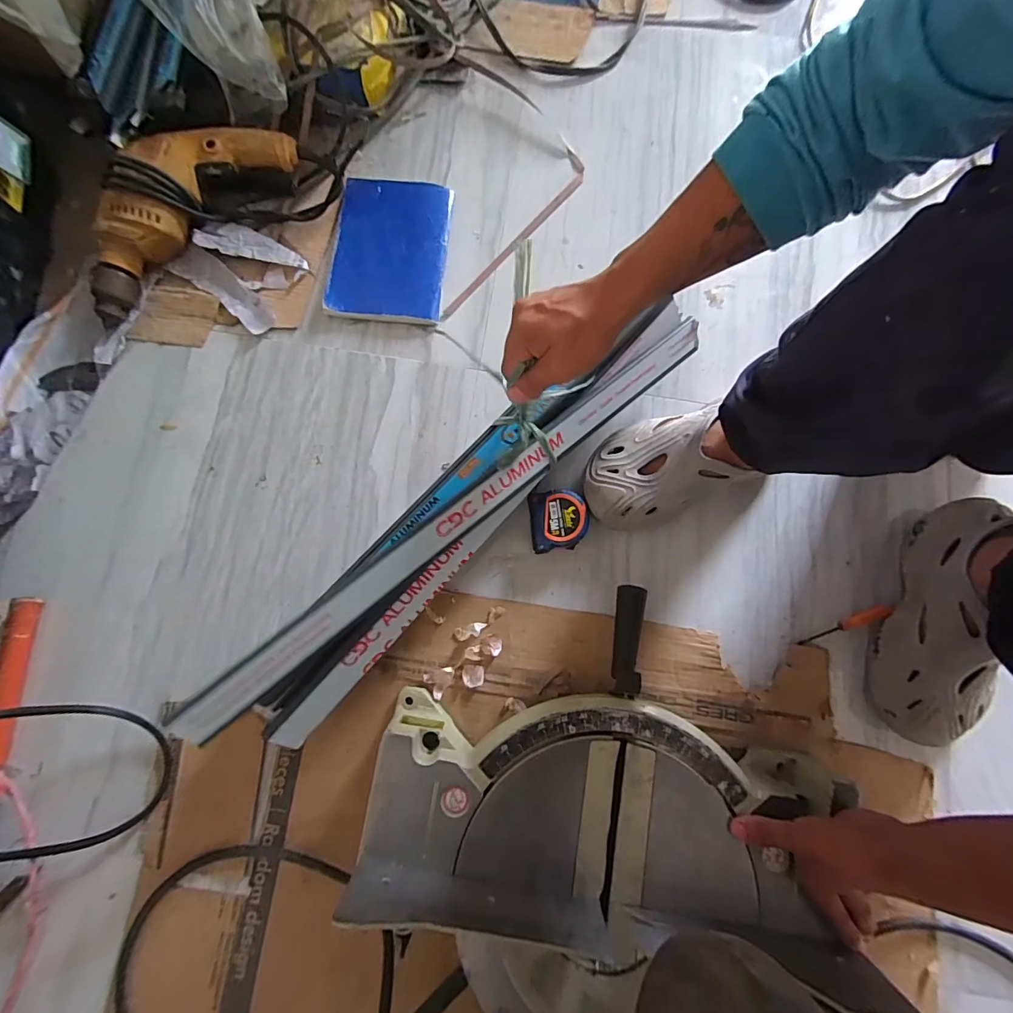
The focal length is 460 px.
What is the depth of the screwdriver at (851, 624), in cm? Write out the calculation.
Edge pixels: (796, 643), (893, 608)
Real size across the view ≈ 11.9 cm
Size in the image = √((893 − 796)² + (643 − 608)²) = 103 px
Distance from the camera = focal length × real size ÷ size in the image = 460 × 11.9 ÷ 103 = 53.1 cm
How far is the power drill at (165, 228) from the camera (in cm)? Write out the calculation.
Edge pixels: (96, 314), (294, 139)
Real size across the view ≈ 32.6 cm
Size in the image = √((294 − 96)² + (314 − 139)²) = 264 px
Distance from the camera = focal length × real size ÷ size in the image = 460 × 32.6 ÷ 264 = 56.8 cm
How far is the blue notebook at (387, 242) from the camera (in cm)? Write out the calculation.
Edge pixels: (396, 180), (380, 321)
Real size across the view ≈ 18.3 cm
Size in the image = √((396 − 380)² + (321 − 180)²) = 142 px
Distance from the camera = focal length × real size ÷ size in the image = 460 × 18.3 ÷ 142 = 59.3 cm
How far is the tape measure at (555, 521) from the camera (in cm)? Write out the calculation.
Edge pixels: (549, 490), (549, 551)
Real size across the view ≈ 7.1 cm
Size in the image = 551 − 490 = 61 px
Distance from the camera = focal length × real size ÷ size in the image = 460 × 7.1 ÷ 61 = 53.5 cm
